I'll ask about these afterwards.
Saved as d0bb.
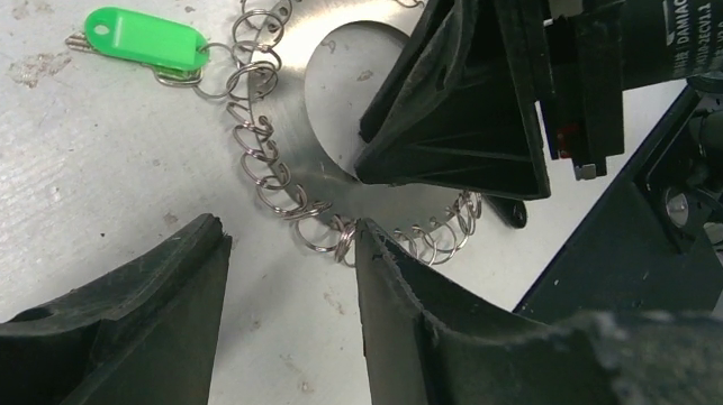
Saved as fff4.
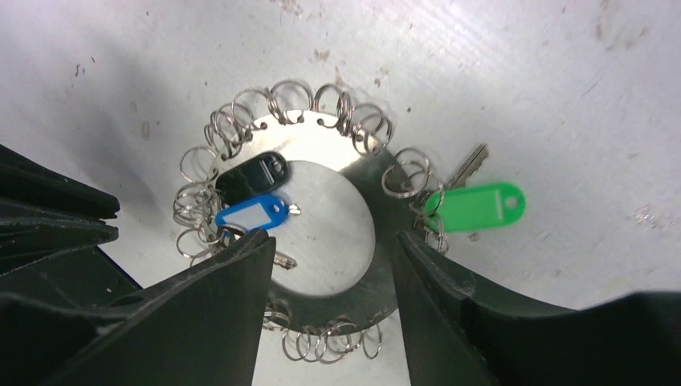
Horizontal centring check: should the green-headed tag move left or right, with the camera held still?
left
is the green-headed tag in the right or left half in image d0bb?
left
